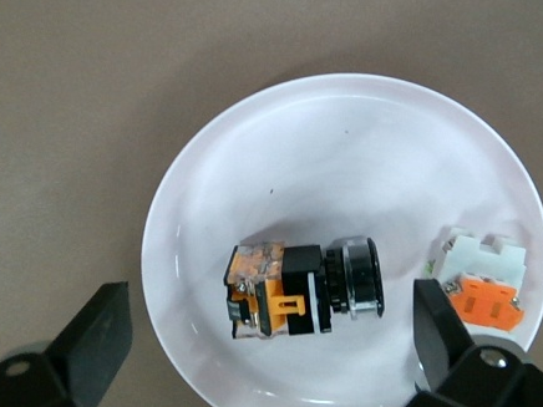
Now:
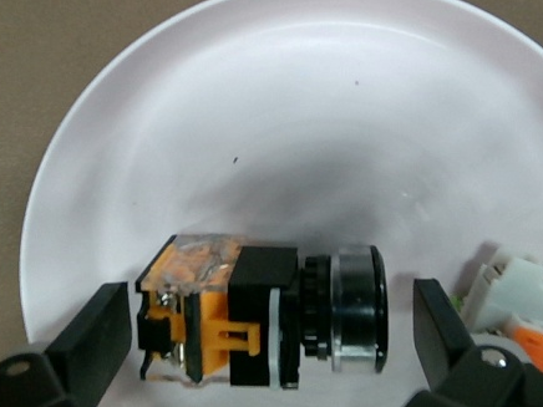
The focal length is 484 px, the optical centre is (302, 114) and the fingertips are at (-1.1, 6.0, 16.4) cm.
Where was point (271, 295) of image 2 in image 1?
[308, 277]
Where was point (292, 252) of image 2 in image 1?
[316, 248]
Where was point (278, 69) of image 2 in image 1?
[293, 130]
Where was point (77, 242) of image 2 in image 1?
[173, 259]
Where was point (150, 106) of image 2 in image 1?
[211, 165]
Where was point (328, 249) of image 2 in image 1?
[340, 243]
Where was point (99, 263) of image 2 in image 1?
[188, 270]
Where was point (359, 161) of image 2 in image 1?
[354, 182]
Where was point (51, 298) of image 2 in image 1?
[161, 296]
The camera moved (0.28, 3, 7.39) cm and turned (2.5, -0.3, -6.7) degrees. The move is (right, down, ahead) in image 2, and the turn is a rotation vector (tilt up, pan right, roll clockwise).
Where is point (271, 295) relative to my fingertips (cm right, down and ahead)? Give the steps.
Match in image 1: (308, 277)
Lens distortion: small
Corrected for the turn = (308, 277) rotated by (-2.5, 0.3, 6.7) degrees = (290, 301)
Disparity in x = 290 - 271 = 19 px
Pixels from centre = 290 - 302 = -12 px
Depth = (focal length * move right - pixels from centre * move ahead) / disparity = (484 * 0.28 - (-12) * 7.39) / 19 = (135.52 - (-88.68)) / 19 = 224.2 / 19 = 11.8 cm
Right of the camera = (x - centre x) * depth / focal length = (271 - 302) * 11.8 / 484 = -0.8 cm
Down from the camera = (y - centre y) * depth / focal length = (295 - 114) * 11.8 / 484 = 4.4 cm
From the fingertips = (right, down, depth) - fingertips = (-0.8, 4.4, 11.8) - (-1.1, 6.0, 16.4) = (0.3, -1.6, -4.6) cm
Between the fingers? no
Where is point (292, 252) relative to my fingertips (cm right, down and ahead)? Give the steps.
Match in image 1: (316, 248)
Lens distortion: small
Corrected for the turn = (316, 248) rotated by (-2.5, 0.3, 6.7) degrees = (302, 272)
Disparity in y = 272 - 252 = 20 px
Pixels from centre = 272 - 114 = 158 px
Depth = (focal length * move down - pixels from centre * move ahead) / disparity = (484 * 3 - 158 * 7.39) / 20 = (1452 - 1167.62) / 20 = 284.38 / 20 = 14.2 cm
Right of the camera = (x - centre x) * depth / focal length = (292 - 302) * 14.2 / 484 = -0.3 cm
Down from the camera = (y - centre y) * depth / focal length = (252 - 114) * 14.2 / 484 = 4.0 cm
From the fingertips = (right, down, depth) - fingertips = (-0.3, 4.0, 14.2) - (-1.1, 6.0, 16.4) = (0.8, -2.0, -2.2) cm
Between the fingers? no
